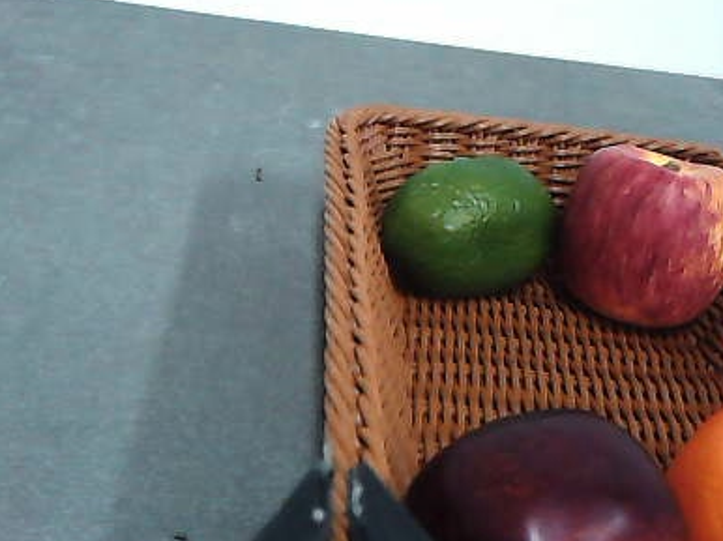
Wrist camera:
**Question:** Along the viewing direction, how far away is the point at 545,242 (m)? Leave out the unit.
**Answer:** 0.36

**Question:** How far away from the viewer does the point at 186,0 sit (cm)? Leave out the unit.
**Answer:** 73

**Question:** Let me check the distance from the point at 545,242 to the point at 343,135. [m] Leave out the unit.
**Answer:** 0.10

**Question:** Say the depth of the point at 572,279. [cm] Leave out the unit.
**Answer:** 36

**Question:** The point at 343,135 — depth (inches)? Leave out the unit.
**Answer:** 15

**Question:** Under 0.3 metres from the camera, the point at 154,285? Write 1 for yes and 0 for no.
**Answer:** 0

